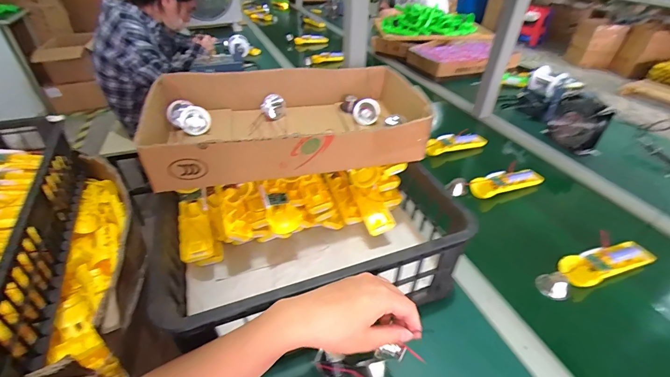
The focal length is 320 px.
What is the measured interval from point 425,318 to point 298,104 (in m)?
0.438

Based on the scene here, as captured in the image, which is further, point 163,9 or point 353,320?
point 163,9

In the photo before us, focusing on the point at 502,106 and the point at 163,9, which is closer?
the point at 502,106

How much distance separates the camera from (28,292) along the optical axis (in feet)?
1.380

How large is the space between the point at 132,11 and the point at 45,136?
60.9cm

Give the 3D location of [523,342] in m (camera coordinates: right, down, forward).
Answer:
(0.256, 0.209, 0.432)

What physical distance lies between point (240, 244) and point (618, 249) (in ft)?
2.103

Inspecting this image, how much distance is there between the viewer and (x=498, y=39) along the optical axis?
2.700ft

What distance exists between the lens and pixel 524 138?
883 millimetres

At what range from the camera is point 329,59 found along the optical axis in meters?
1.331

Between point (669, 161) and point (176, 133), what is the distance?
109.6 centimetres

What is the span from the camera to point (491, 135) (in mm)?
1030

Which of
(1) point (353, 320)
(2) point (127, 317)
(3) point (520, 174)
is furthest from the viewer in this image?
(3) point (520, 174)

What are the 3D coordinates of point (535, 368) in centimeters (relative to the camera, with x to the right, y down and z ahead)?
(25.6, 22.9, 40.6)

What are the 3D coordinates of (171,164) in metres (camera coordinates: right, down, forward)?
(-0.209, -0.030, 0.406)

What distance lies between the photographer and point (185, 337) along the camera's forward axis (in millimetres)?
323

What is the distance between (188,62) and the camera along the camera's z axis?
113.5 centimetres

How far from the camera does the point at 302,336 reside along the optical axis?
0.931ft

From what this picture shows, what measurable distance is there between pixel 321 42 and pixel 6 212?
137.6cm

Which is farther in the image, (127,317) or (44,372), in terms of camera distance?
(127,317)

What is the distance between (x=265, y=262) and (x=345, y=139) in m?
0.245

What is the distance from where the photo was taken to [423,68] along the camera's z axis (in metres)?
1.189

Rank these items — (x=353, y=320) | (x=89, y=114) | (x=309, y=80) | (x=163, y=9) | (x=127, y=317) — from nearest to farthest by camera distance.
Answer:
(x=353, y=320)
(x=127, y=317)
(x=309, y=80)
(x=163, y=9)
(x=89, y=114)
